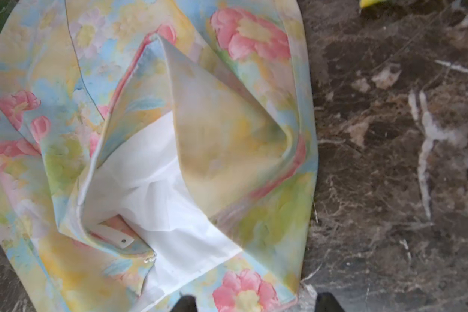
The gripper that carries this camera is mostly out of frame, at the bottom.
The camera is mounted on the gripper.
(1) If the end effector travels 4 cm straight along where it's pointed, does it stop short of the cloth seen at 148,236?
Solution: yes
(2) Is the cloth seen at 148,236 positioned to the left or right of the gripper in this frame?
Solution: Left!
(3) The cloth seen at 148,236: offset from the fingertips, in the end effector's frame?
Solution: Left by 8.8 cm, down by 5.6 cm, forward by 10.0 cm
